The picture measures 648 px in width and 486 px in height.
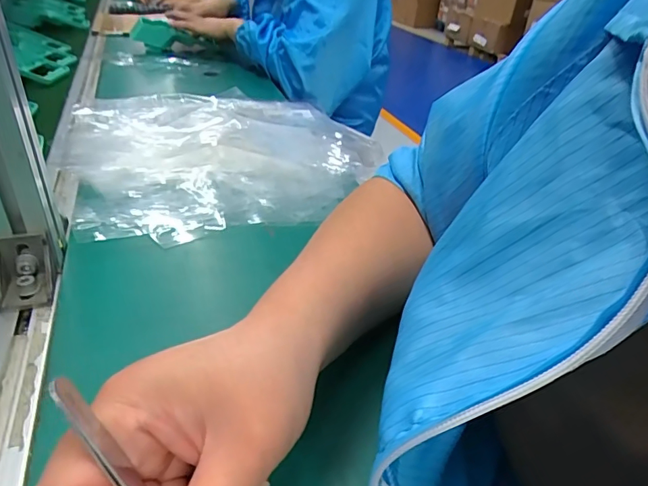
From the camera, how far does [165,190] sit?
495 mm

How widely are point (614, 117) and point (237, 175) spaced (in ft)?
1.328

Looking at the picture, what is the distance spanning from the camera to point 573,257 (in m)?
0.177

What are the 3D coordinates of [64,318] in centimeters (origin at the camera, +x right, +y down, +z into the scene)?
(-18.5, 5.4, 33.4)

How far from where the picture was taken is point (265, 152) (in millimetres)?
536

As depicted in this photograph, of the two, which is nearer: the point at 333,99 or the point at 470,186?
the point at 470,186

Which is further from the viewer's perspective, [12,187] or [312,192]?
[312,192]

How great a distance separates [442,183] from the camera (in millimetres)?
317

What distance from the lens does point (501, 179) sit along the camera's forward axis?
0.695ft

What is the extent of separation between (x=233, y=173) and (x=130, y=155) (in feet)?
0.372

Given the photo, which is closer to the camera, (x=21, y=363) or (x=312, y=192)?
(x=21, y=363)

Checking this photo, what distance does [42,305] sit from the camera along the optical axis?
0.342 metres

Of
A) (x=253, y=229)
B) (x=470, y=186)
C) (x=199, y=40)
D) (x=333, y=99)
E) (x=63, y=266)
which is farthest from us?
(x=199, y=40)

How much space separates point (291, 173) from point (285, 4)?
1.634 ft

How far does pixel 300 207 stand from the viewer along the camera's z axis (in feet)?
1.612

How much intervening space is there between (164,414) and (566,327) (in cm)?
14.1

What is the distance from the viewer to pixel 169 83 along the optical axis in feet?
2.922

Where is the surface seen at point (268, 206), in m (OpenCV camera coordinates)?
(-0.058, -0.038, 0.487)

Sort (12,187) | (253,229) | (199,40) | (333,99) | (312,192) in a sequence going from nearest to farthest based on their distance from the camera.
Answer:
(12,187) → (253,229) → (312,192) → (333,99) → (199,40)

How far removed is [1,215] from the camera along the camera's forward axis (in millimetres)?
340

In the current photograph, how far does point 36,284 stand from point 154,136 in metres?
0.243

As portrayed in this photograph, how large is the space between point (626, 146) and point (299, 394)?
162mm

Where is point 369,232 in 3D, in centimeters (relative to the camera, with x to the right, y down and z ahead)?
(3.0, -0.7, 31.3)
